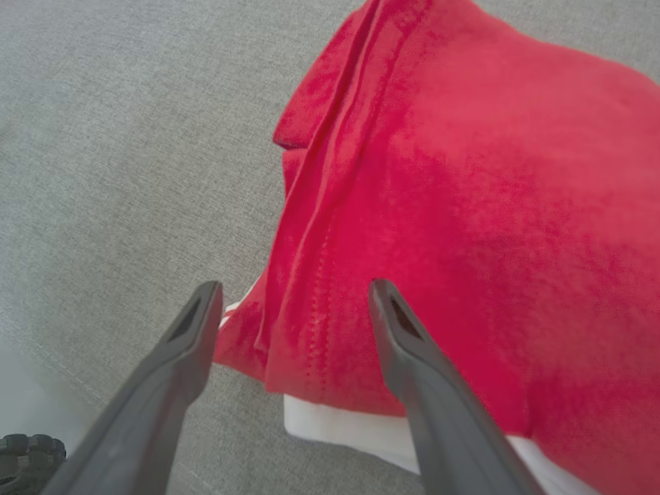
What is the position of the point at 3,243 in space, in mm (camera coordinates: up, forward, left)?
(3, 186, 179)

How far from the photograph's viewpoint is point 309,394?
0.385 feet

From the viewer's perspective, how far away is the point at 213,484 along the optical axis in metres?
0.124

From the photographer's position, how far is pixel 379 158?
133mm

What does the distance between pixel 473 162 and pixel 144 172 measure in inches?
5.92

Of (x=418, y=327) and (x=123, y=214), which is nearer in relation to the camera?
(x=418, y=327)

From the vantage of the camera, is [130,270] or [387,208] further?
[130,270]

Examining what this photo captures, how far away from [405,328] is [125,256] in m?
0.137

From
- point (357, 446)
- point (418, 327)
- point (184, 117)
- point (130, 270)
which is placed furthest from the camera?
point (184, 117)

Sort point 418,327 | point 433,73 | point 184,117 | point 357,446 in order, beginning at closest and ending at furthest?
point 418,327 < point 357,446 < point 433,73 < point 184,117

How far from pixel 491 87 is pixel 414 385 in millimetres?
110

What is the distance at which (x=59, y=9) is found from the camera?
0.865 ft

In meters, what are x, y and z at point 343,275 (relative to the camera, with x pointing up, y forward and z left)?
(-0.010, 0.126, -0.004)

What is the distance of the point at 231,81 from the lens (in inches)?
7.69

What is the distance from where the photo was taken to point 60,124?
0.679ft

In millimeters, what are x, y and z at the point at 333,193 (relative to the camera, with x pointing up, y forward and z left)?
(18, 129, -1)

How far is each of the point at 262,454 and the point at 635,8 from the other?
266mm

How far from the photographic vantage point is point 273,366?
11.8 centimetres

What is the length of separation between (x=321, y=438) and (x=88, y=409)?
4.40 inches

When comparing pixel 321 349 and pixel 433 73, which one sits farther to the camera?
pixel 433 73

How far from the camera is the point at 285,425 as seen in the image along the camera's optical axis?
121 mm

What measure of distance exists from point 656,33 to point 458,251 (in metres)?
0.158

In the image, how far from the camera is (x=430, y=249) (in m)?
0.124
